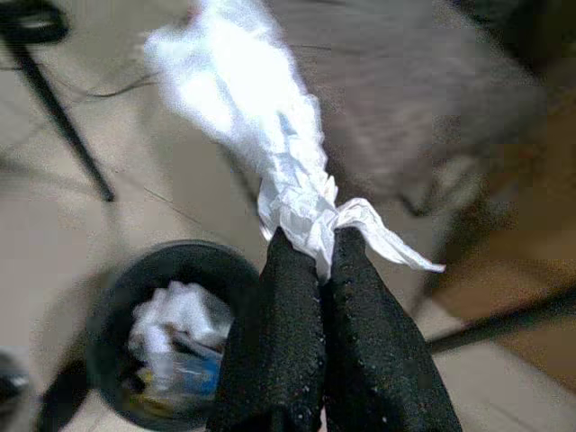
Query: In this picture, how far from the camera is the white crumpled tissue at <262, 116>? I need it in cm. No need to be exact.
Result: 11 centimeters
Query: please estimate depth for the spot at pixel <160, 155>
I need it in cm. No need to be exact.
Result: 88 centimeters
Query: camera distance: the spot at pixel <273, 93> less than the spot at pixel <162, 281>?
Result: yes
